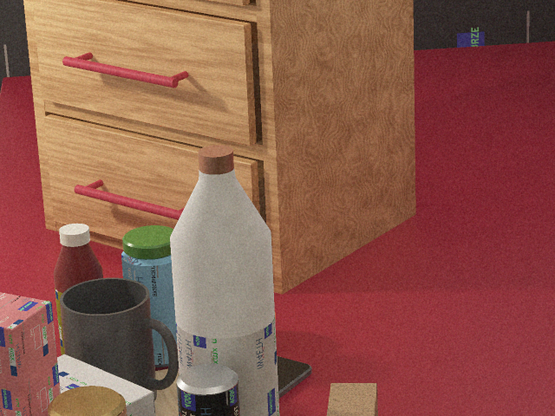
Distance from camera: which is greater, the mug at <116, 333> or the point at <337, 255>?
the point at <337, 255>

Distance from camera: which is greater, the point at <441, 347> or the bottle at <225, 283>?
the point at <441, 347>

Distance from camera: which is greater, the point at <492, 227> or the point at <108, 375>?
the point at <492, 227>

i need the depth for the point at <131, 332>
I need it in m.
around 1.68 m

